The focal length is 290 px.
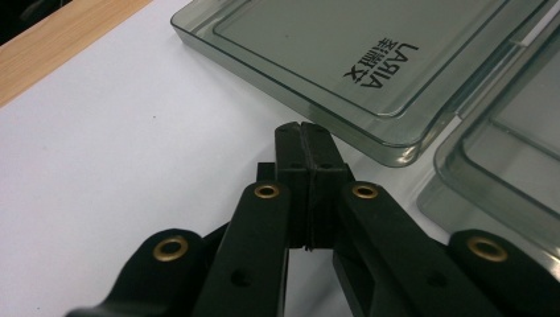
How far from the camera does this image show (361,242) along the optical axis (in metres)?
0.064

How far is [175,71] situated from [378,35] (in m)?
0.101

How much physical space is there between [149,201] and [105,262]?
2.7cm

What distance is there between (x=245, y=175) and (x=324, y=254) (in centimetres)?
4.5

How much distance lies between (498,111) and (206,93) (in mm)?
123

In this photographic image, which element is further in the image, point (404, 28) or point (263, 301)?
point (404, 28)

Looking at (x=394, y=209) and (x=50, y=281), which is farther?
(x=50, y=281)

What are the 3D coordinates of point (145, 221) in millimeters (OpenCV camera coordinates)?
(-52, 24, 111)

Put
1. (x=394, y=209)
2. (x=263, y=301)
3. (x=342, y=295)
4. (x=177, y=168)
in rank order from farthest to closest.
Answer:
(x=177, y=168) > (x=342, y=295) > (x=394, y=209) > (x=263, y=301)

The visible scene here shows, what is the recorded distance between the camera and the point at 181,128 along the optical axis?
12.9 centimetres

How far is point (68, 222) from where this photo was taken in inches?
4.55

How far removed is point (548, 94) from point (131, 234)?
16.8 cm

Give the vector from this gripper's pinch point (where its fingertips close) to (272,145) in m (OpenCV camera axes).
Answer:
(-0.008, 0.000, 0.009)

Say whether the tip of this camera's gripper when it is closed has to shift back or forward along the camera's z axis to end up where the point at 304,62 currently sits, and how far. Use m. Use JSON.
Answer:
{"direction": "forward", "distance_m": 0.024}

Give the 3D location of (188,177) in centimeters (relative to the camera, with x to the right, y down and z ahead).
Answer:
(-3.8, 0.8, 11.7)

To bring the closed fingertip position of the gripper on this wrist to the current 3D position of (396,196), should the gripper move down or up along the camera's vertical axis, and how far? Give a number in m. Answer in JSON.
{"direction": "down", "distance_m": 0.018}

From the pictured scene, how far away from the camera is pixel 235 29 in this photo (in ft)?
0.493

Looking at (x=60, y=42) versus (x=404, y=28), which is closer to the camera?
(x=404, y=28)

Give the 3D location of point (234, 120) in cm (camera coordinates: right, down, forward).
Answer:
(-2.0, -1.7, 12.7)

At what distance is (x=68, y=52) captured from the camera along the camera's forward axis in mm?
199

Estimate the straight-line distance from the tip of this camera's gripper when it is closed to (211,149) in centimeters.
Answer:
3.6

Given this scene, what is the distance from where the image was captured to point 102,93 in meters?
0.147

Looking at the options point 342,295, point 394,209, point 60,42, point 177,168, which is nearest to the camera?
point 394,209

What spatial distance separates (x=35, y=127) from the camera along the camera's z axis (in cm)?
14.3

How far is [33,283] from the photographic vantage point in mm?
106

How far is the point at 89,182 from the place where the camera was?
4.84 inches

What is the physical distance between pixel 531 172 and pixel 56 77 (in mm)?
224
